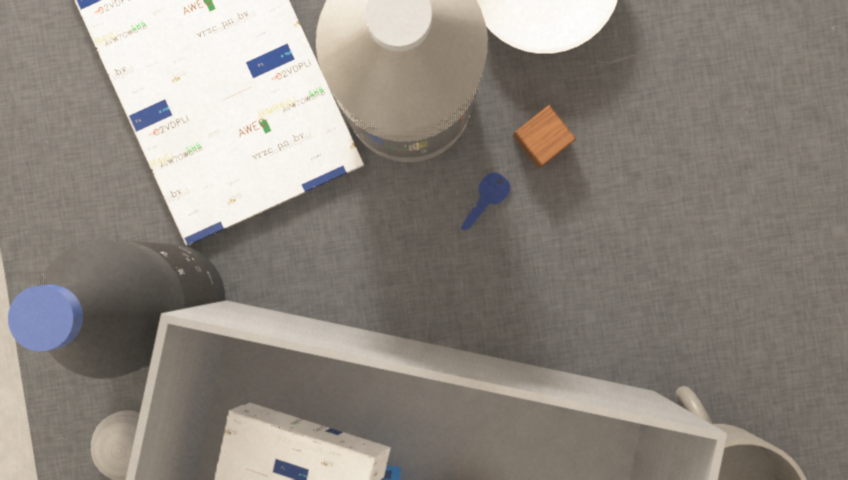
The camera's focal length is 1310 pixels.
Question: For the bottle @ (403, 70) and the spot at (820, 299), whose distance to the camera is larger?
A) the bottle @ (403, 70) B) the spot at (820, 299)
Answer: B

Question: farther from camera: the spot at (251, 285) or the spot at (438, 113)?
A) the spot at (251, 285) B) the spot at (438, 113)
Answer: A

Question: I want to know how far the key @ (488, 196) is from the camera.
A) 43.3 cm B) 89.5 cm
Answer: B

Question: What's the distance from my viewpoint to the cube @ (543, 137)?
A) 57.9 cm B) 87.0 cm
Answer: B

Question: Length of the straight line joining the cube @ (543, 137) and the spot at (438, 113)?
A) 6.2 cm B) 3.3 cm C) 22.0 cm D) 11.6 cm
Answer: C

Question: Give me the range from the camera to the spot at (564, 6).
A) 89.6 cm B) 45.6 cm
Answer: A

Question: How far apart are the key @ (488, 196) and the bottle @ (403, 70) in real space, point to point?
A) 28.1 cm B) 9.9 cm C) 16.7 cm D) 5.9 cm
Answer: A

